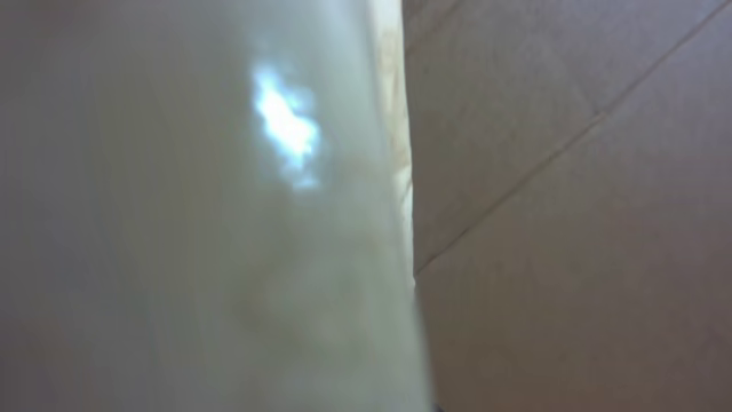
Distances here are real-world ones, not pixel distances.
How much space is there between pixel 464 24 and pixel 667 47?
0.14 m

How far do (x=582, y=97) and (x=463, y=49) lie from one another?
9.4cm

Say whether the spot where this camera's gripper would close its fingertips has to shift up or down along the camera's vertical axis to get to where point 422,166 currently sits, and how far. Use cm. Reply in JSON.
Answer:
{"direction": "up", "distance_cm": 6.3}

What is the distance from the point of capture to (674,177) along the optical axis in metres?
0.27

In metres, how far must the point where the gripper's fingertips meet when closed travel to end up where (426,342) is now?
0.22

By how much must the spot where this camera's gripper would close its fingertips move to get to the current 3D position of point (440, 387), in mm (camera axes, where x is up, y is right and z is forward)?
(-113, 63, 203)

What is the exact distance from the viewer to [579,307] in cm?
28.3

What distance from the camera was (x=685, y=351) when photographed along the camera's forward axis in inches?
11.00

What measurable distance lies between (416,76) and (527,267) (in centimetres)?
16.8

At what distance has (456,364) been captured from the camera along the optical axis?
0.968 feet

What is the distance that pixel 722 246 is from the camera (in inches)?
10.65

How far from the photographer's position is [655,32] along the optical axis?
0.26m

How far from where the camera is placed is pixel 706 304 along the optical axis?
0.28 meters

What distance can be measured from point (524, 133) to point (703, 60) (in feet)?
0.43

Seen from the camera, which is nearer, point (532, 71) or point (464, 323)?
point (532, 71)

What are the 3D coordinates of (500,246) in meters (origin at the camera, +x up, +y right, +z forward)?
(-0.033, 0.106, 0.284)

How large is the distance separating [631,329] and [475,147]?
0.18m

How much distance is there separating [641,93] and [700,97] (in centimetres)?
4.1

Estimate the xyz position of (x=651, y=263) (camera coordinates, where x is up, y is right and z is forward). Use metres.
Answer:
(-0.045, 0.217, 0.276)

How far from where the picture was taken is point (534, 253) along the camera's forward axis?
0.28 meters

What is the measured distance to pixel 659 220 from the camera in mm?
273

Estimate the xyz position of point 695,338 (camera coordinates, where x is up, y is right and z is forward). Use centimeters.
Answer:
(-10.1, 25.2, 27.8)
